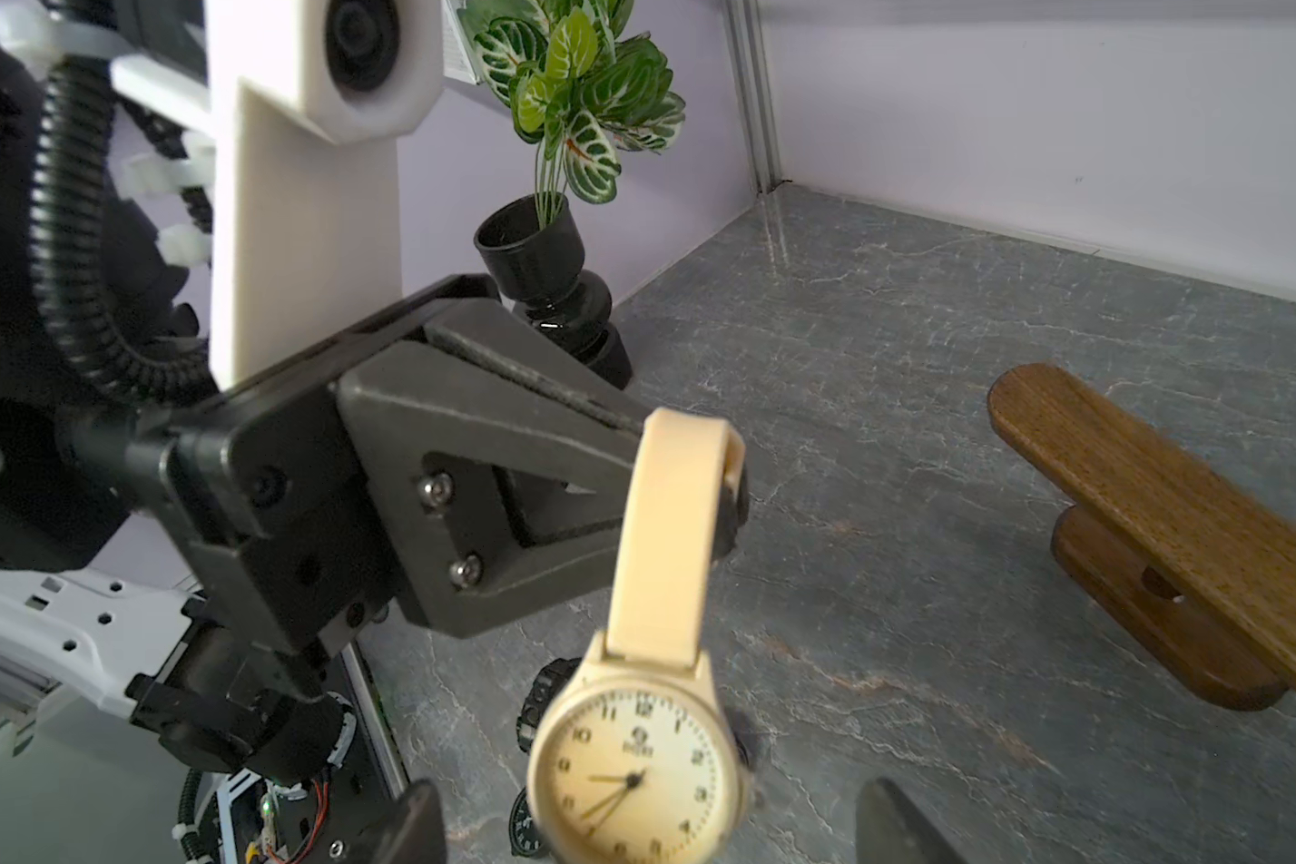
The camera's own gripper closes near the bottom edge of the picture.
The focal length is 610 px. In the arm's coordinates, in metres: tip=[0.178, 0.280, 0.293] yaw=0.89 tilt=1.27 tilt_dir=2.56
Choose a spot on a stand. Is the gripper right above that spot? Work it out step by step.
Stand: pixel (1280, 583)
Where the gripper would land: (648, 821)
Gap right in the image ≈ 0.230 m
Gap up in the image ≈ 0.129 m
Image right, in the arm's axes = (cos(yaw), sin(yaw)) = (cos(0.89), sin(0.89)) = (0.629, 0.777)
Image up, in the arm's axes = (-sin(yaw), cos(yaw)) = (-0.777, 0.629)
Move = gap right · image right + gap up · image up = 0.230 · (0.629, 0.777) + 0.129 · (-0.777, 0.629) = (0.044, 0.260) m
New position = tip + move = (0.178, 0.280) + (0.044, 0.260) = (0.222, 0.540) m
Length of the move = √(0.044² + 0.260²) = 0.264 m
Lined up (within 0.02 m)? 0.264 ≥ 0.02, so no
